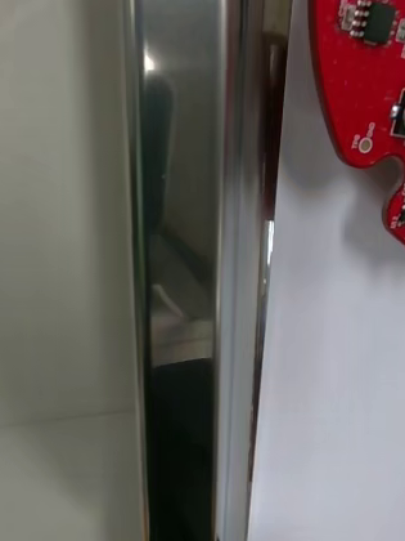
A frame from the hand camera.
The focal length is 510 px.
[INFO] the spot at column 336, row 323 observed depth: 4in
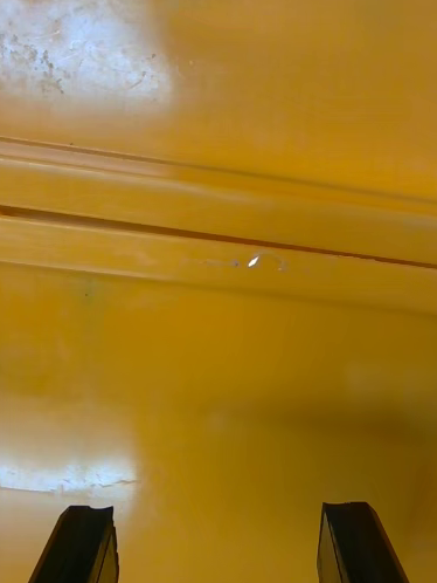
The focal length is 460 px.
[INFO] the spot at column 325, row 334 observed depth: 9in
